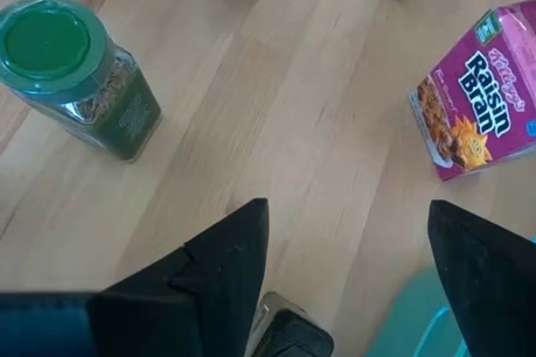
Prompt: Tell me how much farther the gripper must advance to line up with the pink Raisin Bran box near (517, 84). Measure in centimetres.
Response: Depth-wise, along the approach, the pink Raisin Bran box near (517, 84) lies in front of the fingers by 9.0 cm.

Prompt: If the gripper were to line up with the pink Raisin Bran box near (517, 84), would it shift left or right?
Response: The pink Raisin Bran box near (517, 84) is positioned to the gripper's right.

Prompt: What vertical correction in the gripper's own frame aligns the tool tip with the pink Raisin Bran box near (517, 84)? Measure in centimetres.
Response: For the arm to point straight at the pink Raisin Bran box near (517, 84), its up/down shift in the gripper's frame is 2.2 cm up.

